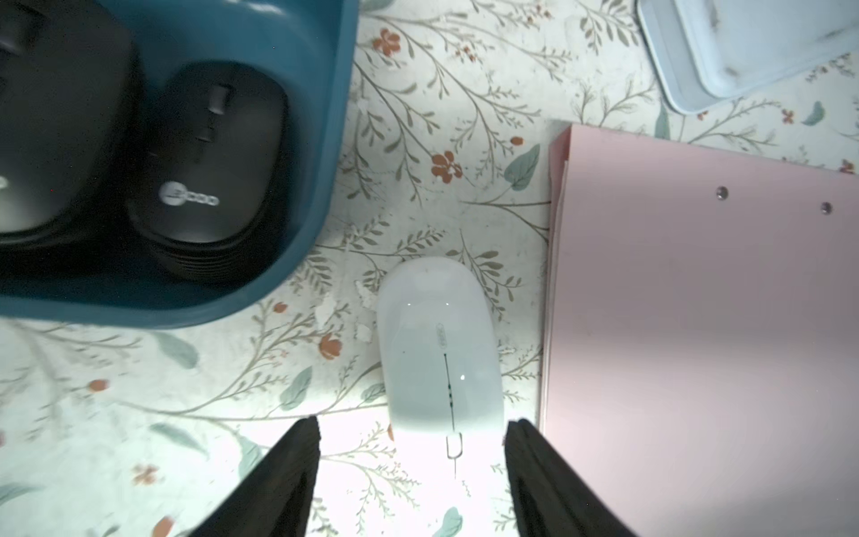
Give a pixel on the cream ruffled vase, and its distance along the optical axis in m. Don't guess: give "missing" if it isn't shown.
missing
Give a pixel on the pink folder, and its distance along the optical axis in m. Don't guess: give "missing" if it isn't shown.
(x=697, y=326), 0.191 m
